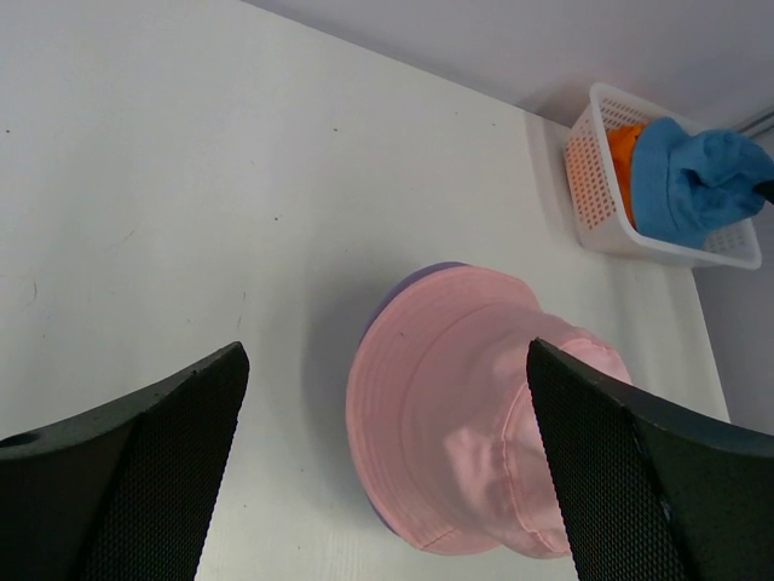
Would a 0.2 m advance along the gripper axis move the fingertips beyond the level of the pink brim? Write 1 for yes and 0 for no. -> 1
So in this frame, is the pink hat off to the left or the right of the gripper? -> right
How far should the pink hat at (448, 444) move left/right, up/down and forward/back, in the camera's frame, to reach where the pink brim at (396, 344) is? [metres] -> left 0.032 m; up 0.057 m; forward 0.057 m
